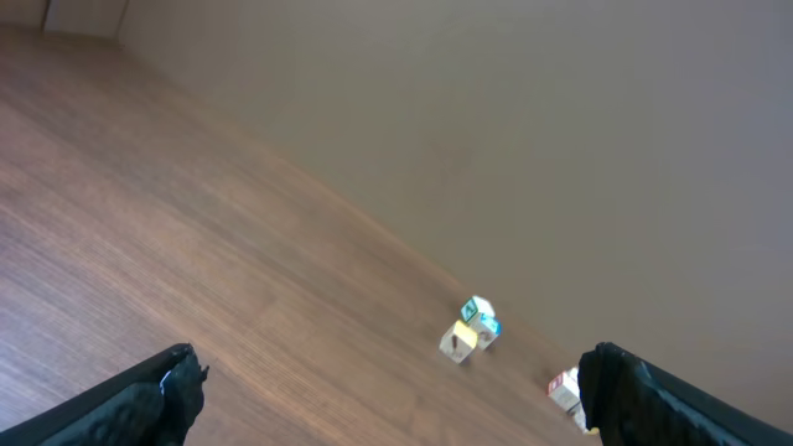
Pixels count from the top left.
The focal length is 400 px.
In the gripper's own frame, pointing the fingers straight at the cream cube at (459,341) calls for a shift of 7.1 cm right and 25.2 cm down.
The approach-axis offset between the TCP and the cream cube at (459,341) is 28.5 cm.
